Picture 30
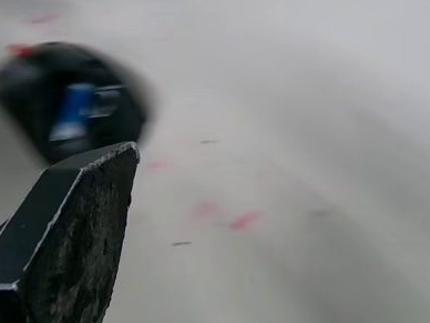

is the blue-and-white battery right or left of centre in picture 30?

left

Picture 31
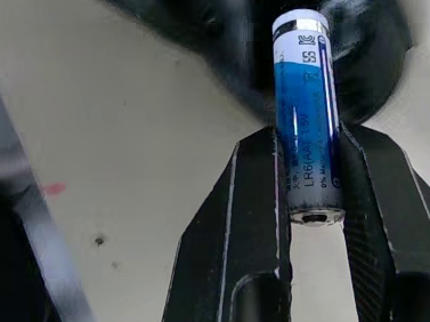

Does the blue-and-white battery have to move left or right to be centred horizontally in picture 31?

left

